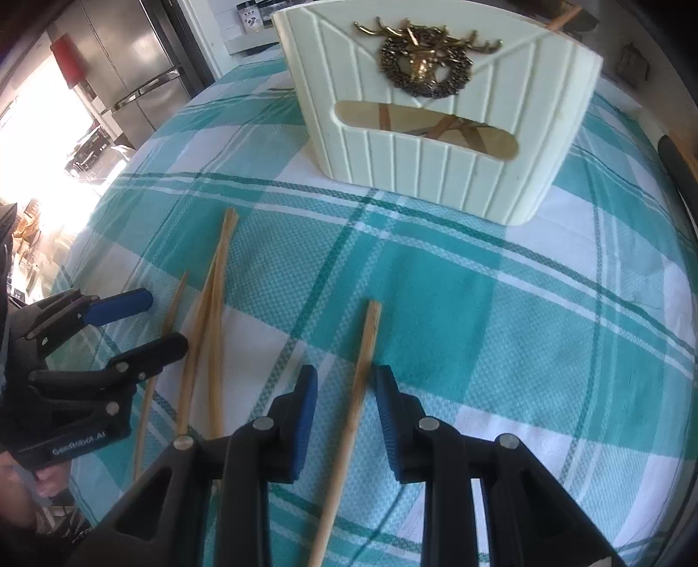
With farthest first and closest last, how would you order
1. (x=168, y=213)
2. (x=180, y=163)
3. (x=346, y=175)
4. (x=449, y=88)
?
1. (x=180, y=163)
2. (x=168, y=213)
3. (x=346, y=175)
4. (x=449, y=88)

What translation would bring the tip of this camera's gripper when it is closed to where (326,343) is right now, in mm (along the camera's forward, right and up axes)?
(5, -11, 16)

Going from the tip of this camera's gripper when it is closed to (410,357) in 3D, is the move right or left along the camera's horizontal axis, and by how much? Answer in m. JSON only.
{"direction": "right", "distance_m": 0.031}

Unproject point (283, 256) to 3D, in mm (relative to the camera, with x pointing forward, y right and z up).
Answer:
(156, -37, 27)

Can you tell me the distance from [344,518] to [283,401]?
0.072m

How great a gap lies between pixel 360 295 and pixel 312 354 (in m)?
0.039

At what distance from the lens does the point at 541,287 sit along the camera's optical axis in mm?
125

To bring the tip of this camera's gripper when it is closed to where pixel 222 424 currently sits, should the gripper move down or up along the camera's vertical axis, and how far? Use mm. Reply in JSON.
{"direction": "down", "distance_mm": 30}

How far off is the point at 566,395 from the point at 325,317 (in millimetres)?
141

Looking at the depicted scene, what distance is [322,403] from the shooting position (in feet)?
0.405

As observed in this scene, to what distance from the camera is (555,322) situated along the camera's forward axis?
11.7 centimetres

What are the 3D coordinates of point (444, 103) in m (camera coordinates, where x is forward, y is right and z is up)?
(0.089, 0.044, 0.088)

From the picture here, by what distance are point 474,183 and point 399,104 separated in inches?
2.33

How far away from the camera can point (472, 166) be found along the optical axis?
0.379 feet

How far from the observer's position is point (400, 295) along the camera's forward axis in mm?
137

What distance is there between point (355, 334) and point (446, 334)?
4.6 centimetres

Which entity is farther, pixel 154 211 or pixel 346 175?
pixel 154 211

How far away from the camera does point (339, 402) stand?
122 mm

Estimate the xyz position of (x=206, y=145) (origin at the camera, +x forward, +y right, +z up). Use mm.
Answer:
(234, -156, 175)

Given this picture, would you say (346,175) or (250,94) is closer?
(346,175)

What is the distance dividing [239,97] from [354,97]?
0.996 ft

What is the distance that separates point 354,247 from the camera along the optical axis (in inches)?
5.93

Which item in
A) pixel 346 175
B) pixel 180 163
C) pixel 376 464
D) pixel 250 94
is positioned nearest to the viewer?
pixel 376 464

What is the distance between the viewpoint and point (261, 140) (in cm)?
21.3

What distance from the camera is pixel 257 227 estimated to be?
0.558 ft

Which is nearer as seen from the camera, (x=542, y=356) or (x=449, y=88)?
(x=449, y=88)

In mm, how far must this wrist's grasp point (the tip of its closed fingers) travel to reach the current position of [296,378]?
26
